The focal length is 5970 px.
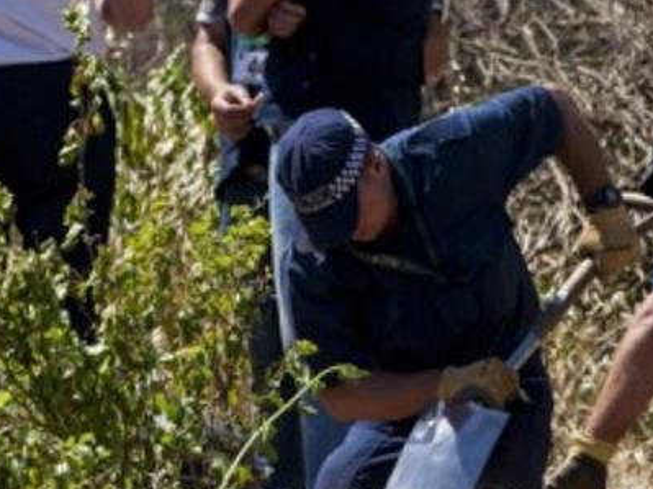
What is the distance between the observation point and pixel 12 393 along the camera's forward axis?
10038 millimetres

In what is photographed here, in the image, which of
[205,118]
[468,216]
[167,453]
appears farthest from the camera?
[205,118]

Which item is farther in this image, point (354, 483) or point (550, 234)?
point (550, 234)

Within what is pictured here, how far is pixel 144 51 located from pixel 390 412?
9.78 m

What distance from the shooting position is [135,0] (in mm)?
14280

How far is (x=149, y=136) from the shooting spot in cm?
1496

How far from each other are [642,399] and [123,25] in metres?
3.00

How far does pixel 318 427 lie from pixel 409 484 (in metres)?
1.28

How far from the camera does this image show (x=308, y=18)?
13.2 metres

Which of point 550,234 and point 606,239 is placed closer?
point 606,239

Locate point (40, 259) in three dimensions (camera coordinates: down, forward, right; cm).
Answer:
(2, 1002, -48)

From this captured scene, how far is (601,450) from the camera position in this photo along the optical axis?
11.7 m

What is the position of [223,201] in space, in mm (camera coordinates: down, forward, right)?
(-98, 13798, -238)

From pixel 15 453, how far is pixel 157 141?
5914mm

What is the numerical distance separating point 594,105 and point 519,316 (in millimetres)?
5239

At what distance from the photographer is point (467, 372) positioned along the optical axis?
11591mm

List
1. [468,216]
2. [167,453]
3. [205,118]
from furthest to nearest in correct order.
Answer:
[205,118] → [468,216] → [167,453]

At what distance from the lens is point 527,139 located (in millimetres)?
12142

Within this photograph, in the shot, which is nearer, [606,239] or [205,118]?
[606,239]

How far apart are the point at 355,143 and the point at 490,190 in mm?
583

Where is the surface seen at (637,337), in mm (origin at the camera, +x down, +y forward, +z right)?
(181, 11599, 604)

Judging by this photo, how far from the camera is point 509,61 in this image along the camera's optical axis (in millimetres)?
18336

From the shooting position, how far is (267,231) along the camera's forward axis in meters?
11.0
